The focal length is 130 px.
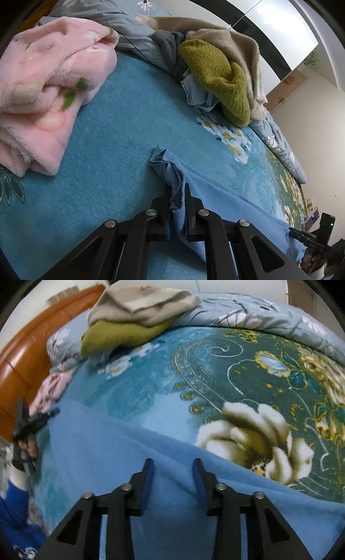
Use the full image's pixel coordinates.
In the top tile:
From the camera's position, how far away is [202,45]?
0.221 meters

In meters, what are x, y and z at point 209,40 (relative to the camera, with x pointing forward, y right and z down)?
(0.231, 0.085, -0.273)

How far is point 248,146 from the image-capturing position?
0.348 metres

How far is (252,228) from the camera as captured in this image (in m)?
0.057

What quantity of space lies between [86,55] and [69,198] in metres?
0.119

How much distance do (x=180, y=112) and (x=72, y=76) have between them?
20.2 centimetres

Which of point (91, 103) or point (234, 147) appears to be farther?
point (234, 147)

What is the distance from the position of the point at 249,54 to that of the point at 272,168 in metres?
0.406

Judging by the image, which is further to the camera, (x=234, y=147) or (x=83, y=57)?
(x=234, y=147)

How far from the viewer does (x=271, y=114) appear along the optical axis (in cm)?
240.2

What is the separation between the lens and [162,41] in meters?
0.256

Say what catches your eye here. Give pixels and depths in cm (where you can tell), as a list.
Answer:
- floral bed cover (121,133): 14.7 cm
- olive knit (217,75): 23.6 cm
- beige garment (241,47): 25.6 cm
- folded pink fleece blanket (47,86)
- light blue cloth (226,200): 16.8 cm

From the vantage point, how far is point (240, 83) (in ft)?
0.665

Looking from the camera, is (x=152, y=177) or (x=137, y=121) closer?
(x=152, y=177)

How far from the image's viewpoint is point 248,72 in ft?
0.900

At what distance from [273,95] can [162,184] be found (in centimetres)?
350.6

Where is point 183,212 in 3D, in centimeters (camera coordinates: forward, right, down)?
(8.3, 0.6, 4.1)

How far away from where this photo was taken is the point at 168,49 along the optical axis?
10.48 inches
